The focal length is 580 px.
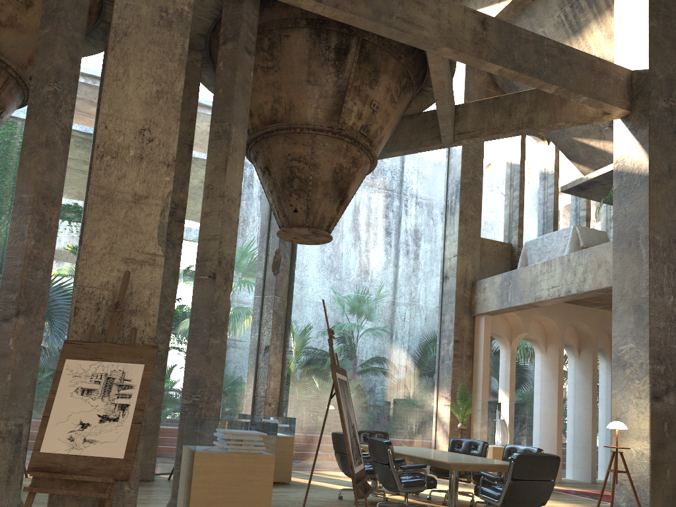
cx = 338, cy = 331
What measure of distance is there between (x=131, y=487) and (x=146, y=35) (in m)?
3.72

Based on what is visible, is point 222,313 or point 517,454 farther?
point 222,313

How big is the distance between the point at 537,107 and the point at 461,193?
3.43m

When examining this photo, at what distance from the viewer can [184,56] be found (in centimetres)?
502

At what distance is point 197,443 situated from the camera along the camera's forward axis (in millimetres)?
51077

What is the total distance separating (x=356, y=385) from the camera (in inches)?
1946

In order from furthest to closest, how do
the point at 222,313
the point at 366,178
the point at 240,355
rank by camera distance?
the point at 366,178 → the point at 240,355 → the point at 222,313

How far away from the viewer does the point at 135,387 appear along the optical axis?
13.2 ft

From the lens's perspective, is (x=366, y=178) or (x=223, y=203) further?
(x=366, y=178)

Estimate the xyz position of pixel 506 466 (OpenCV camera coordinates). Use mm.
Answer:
(1900, 1520, 6559)

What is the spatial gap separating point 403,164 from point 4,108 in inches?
2041

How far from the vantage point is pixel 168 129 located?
4.87m

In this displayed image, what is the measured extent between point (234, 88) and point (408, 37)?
2225mm

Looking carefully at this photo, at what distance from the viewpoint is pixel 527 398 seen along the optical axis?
177ft

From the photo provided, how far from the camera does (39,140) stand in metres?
5.82

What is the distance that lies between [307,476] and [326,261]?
1700 inches

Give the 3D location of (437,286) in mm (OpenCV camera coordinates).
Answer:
(9809, -4454, 57277)

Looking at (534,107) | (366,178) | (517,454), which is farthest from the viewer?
(366,178)

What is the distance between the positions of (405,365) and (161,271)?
50.3 meters

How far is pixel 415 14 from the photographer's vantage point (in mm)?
7030

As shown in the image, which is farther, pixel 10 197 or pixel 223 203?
pixel 10 197

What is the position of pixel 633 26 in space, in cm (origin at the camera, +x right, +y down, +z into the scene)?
(432, -447, 849)

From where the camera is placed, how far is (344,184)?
8.22 metres
